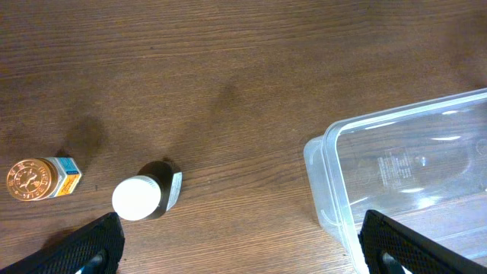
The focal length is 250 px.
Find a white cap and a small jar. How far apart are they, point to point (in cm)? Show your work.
White cap: pixel (135, 198), depth: about 17.2 cm
Small jar: pixel (42, 178), depth: about 22.3 cm
Gap in the image plane: about 10.8 cm
Depth gap = 22.3 - 17.2 = 5.1 cm
Straight-line distance = sqrt(gap in the image plane^2 + depth gap^2) = sqrt(10.8^2 + 5.1^2) = 11.9 cm
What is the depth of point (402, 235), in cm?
7.2
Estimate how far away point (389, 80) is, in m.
0.318
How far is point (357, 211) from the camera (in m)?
0.296
